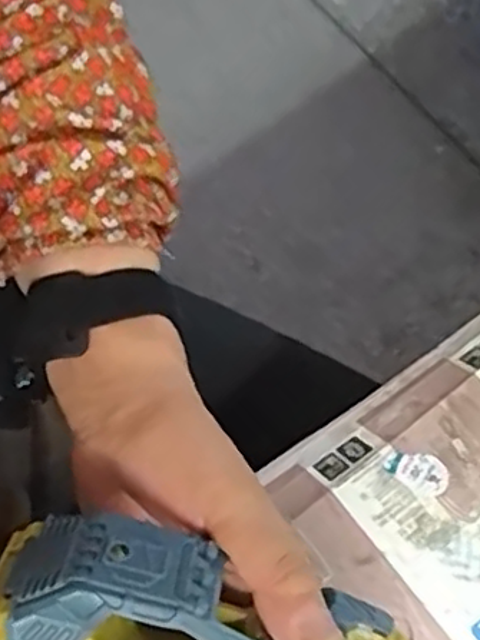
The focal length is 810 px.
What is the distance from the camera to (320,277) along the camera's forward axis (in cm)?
127.1

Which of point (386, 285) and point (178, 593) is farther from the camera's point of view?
point (386, 285)

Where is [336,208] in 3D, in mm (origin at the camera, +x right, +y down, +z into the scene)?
(139, -160, 1326)

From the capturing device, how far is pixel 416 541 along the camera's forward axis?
37.6 cm

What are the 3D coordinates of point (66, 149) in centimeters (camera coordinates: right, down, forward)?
(-7.0, -6.6, 33.2)

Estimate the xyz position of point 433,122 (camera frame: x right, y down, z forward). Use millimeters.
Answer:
(293, -296, 1419)

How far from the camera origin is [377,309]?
124.9cm

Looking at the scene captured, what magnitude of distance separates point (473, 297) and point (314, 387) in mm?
772

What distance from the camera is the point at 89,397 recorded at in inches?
12.74

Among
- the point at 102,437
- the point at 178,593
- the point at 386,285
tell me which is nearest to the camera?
the point at 178,593

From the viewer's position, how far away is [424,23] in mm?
1508

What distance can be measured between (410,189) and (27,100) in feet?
3.564

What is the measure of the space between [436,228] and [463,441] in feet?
3.166

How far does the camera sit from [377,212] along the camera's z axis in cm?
133.0

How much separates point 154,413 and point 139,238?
79 mm

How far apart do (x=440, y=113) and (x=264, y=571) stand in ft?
4.152

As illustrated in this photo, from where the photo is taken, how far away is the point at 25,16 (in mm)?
353

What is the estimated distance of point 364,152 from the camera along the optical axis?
1367mm

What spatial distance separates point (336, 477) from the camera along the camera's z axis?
385mm

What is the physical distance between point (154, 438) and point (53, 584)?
0.068m

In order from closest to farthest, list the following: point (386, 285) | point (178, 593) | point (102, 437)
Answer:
point (178, 593), point (102, 437), point (386, 285)

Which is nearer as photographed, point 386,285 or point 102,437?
point 102,437
